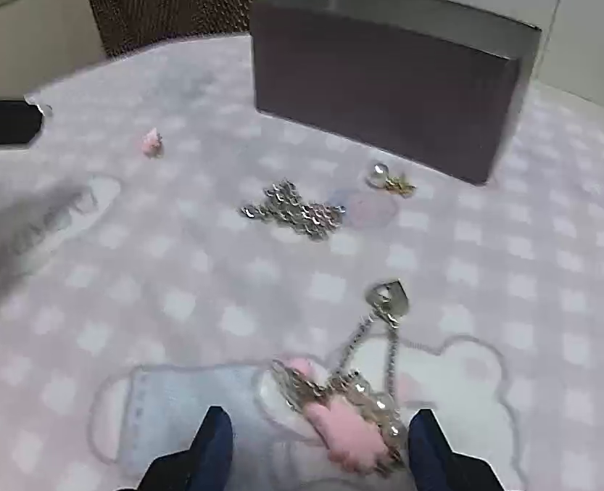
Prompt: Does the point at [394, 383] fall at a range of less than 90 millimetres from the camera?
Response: no

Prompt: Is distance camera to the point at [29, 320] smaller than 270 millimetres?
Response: yes

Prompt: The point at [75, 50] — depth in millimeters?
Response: Maybe 792 millimetres.

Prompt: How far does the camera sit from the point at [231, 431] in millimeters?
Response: 115 millimetres from the camera.

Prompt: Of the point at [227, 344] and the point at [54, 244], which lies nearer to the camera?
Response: I'd say the point at [227, 344].

